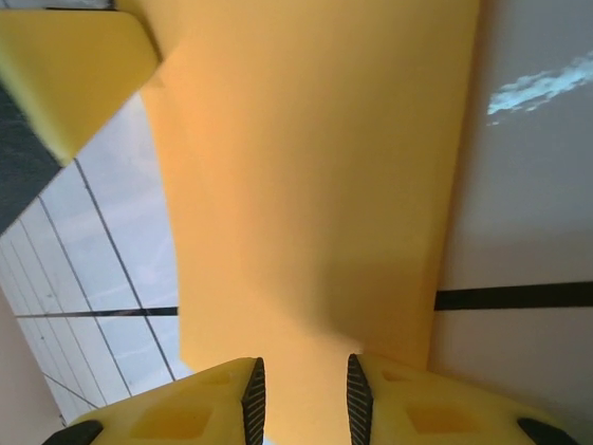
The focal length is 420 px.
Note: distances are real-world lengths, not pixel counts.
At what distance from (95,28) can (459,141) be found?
88 millimetres

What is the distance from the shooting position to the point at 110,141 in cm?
16.0

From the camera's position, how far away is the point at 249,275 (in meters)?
0.121

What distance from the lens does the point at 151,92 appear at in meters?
0.125

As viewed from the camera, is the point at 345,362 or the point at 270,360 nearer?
the point at 345,362

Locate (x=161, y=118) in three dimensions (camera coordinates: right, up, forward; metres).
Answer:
(-0.041, 0.032, 0.127)

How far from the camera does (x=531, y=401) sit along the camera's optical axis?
7.2 cm

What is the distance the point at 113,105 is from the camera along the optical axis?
10.5cm

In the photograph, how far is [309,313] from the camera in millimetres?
107

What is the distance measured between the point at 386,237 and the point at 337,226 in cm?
1.2

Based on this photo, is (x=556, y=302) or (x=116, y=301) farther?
(x=116, y=301)

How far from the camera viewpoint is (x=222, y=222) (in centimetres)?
12.2

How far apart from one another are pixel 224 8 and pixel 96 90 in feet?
0.122

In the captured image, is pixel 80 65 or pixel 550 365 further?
pixel 80 65

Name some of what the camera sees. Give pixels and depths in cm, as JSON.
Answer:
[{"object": "paper", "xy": [309, 155], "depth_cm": 8.9}]

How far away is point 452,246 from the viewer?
7.3cm

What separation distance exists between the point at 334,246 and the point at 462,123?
0.039 m

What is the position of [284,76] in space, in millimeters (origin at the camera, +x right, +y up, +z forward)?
(-2, 30, 86)
